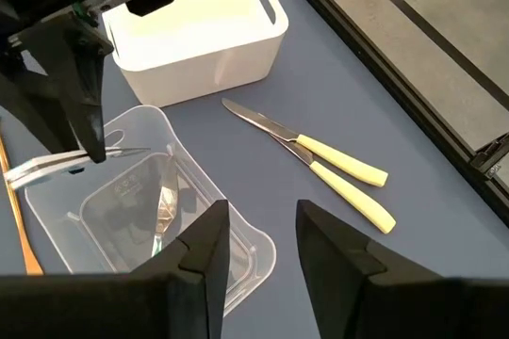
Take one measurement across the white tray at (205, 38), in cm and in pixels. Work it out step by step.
Physical span ≈ 18.0 cm
Edges: (114, 59), (281, 42)
Apparent span = √((281 - 114)² + (59 - 42)²) = 168 px
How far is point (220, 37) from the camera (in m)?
0.434
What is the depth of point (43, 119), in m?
0.174
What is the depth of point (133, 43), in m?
0.419
